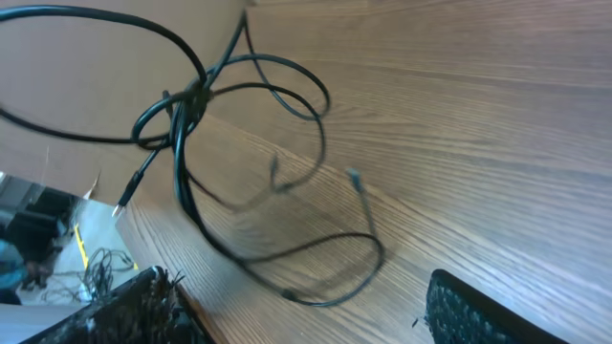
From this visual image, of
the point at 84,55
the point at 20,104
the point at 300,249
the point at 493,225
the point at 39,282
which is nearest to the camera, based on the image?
the point at 493,225

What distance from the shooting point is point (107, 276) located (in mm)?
2567

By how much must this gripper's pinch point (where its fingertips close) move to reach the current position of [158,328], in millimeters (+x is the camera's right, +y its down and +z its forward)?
(-39, 8, -11)

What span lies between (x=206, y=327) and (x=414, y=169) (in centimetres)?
46.5

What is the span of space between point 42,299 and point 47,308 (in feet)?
11.345

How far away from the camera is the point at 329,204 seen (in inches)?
20.49

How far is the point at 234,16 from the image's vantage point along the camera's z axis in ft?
3.266

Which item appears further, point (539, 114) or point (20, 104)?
point (20, 104)

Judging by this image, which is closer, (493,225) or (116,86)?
(493,225)

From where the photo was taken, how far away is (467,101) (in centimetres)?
45.3

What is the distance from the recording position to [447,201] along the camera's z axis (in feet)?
1.361

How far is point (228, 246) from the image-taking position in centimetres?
61.9

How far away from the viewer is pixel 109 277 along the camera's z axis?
8.334 ft

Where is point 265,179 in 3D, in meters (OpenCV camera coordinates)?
(-0.078, 0.018, 0.636)

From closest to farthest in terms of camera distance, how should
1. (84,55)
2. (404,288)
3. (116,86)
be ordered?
(404,288) < (84,55) < (116,86)

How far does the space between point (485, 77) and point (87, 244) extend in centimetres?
361.6

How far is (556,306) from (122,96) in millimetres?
984

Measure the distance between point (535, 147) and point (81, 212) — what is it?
4.111m

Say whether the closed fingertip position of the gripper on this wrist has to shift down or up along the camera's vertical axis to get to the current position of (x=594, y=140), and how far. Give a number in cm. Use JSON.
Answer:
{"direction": "up", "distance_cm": 6.8}

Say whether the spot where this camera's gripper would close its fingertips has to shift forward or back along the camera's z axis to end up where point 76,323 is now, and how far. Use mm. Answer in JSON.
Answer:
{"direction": "back", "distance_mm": 36}

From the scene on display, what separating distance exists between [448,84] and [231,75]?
607mm

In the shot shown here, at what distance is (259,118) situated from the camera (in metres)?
0.727

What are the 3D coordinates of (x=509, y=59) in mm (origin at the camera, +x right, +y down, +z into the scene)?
(295, -159, 441)

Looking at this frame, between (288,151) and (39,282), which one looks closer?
(288,151)

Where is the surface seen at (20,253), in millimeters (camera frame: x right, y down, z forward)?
(-2882, 848, 3133)

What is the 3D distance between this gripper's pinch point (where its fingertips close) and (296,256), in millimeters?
436

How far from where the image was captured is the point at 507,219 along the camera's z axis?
1.202 ft
